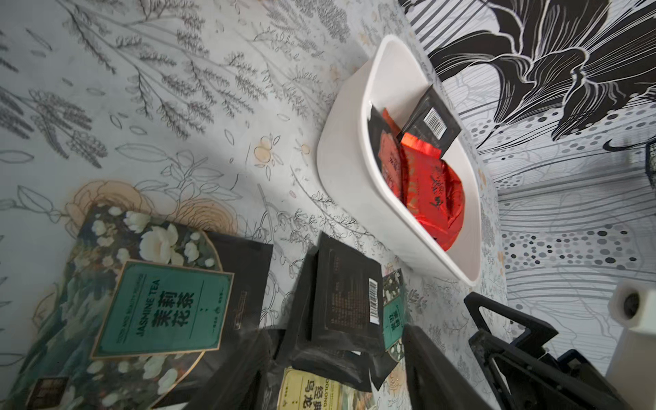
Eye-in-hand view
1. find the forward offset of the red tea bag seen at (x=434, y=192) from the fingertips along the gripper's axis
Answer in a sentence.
Along the tool axis, the red tea bag seen at (x=434, y=192) sits beyond the tool tip by 0.15m.
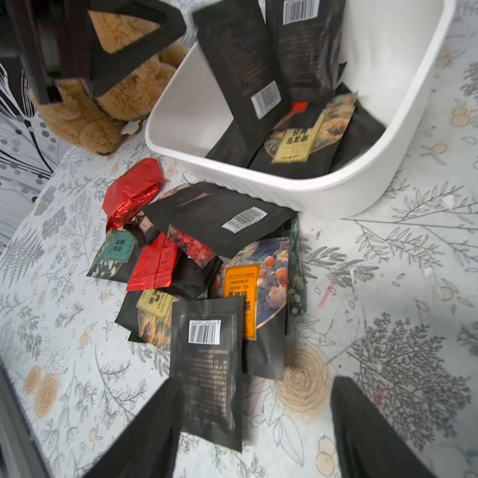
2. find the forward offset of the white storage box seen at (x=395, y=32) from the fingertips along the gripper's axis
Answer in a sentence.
Along the tool axis, the white storage box seen at (x=395, y=32) sits beyond the tool tip by 0.19m.
